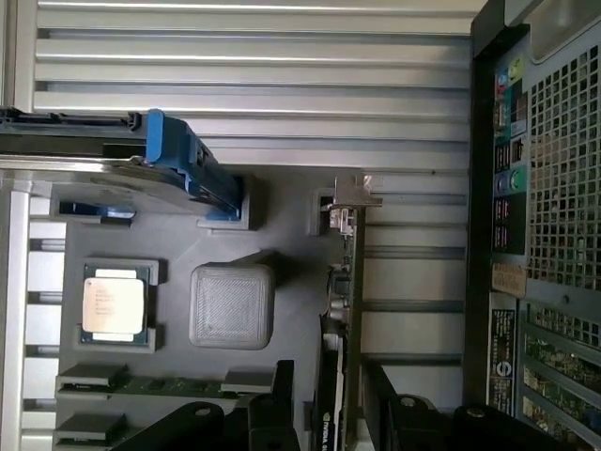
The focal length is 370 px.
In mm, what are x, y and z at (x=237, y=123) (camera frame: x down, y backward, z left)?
(-79, -273, 46)

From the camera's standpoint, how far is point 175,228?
0.26 metres

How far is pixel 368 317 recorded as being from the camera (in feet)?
0.88

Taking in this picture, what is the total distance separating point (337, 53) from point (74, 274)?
250 millimetres

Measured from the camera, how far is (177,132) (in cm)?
11.3

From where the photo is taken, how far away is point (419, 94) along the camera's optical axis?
271mm

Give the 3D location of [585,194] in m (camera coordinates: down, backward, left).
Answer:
(-0.016, -0.170, -0.133)

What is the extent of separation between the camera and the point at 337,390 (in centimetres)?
18.9

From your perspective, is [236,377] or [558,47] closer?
[558,47]

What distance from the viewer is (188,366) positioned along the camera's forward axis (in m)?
0.26

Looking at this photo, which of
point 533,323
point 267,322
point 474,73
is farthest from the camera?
point 474,73

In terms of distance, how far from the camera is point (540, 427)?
225 mm

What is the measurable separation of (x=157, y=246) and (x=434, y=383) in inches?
8.77

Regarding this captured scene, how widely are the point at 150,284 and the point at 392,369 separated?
182mm

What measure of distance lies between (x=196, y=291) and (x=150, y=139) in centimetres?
5.2

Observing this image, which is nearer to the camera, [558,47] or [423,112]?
[558,47]

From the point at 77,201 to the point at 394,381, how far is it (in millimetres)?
244

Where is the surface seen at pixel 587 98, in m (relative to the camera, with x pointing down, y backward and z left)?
(-0.061, -0.171, -0.134)

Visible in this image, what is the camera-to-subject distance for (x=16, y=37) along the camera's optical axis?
27.8 centimetres

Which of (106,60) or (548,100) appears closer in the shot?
(548,100)

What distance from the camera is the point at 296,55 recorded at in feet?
0.90

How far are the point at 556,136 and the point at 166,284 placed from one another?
0.837ft

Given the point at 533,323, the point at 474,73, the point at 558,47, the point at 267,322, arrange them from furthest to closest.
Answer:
the point at 474,73
the point at 533,323
the point at 558,47
the point at 267,322
